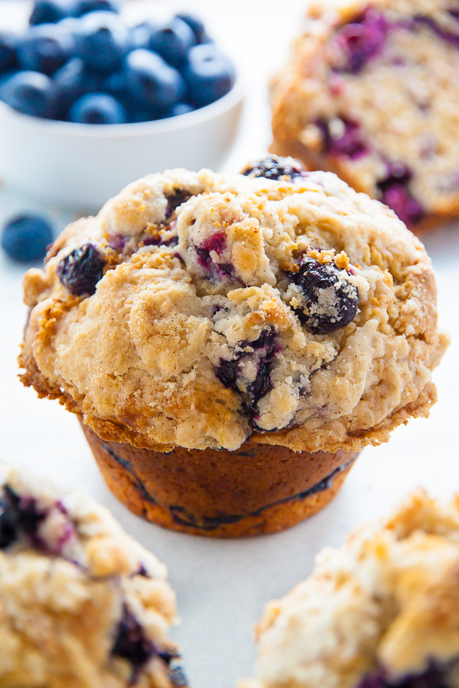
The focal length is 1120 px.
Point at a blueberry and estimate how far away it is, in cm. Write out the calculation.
Location: (325, 296)
Opposite edges: (310, 258), (337, 329)
Size in pixels = sqrt((337 - 310)**2 + (329 - 258)**2) = 76 px
True size ~ 1.6 cm
Distance = focal length * true size / size in pixels = 1120 * 1.6 / 76 = 23.6 cm
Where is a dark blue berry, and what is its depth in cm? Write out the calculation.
Location: (262, 372)
Opposite edges: (244, 410), (265, 329)
Size in pixels = sqrt((265 - 244)**2 + (410 - 329)**2) = 84 px
True size ~ 1.8 cm
Distance = focal length * true size / size in pixels = 1120 * 1.8 / 84 = 24.0 cm
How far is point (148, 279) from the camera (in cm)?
24.4
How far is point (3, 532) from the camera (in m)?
0.196
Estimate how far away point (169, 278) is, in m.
0.244
